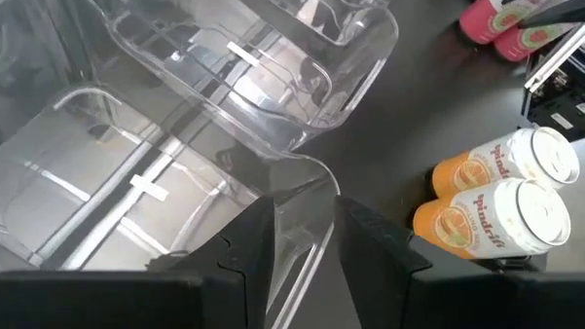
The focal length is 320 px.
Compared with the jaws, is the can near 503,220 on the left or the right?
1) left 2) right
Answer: 2) right
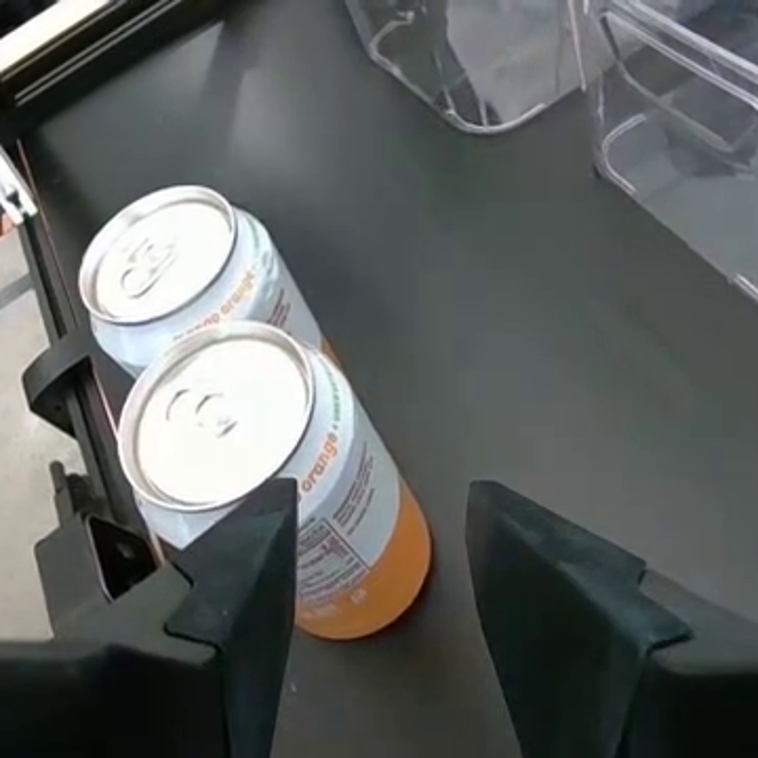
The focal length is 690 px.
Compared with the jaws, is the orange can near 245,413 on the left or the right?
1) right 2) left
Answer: 2) left
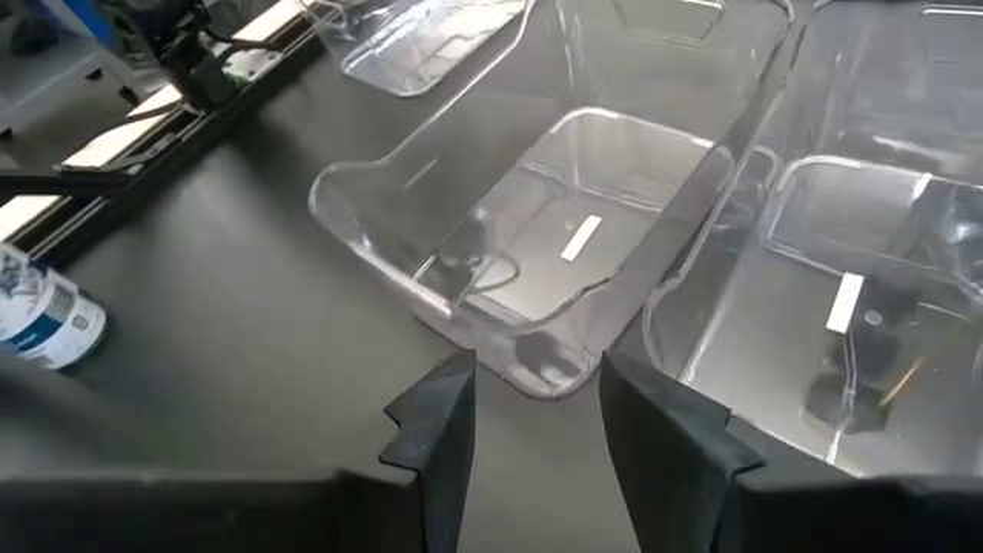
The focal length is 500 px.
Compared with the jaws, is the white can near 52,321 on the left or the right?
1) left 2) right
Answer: 1) left
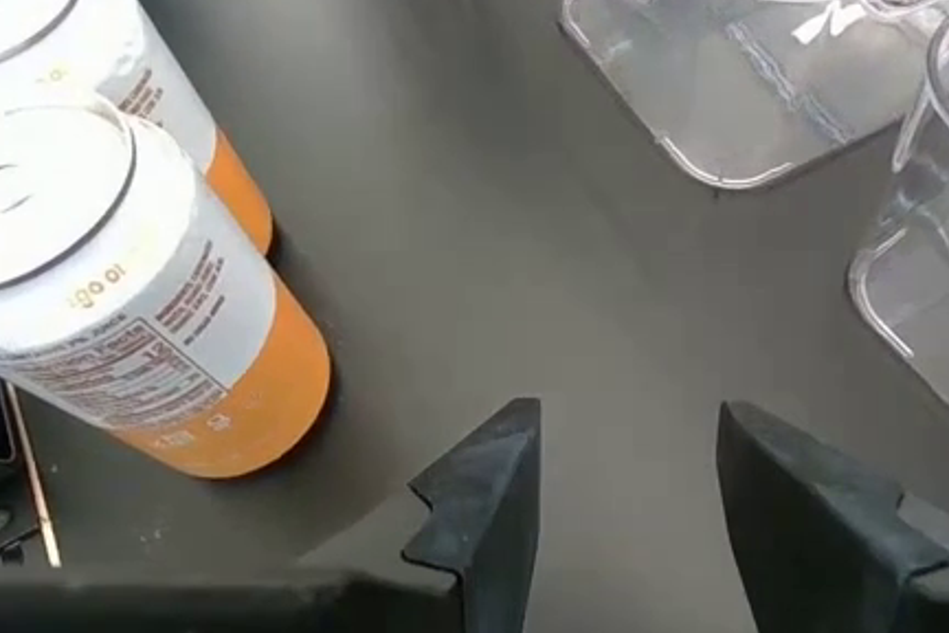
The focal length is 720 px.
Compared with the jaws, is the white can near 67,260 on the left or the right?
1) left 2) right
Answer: 1) left
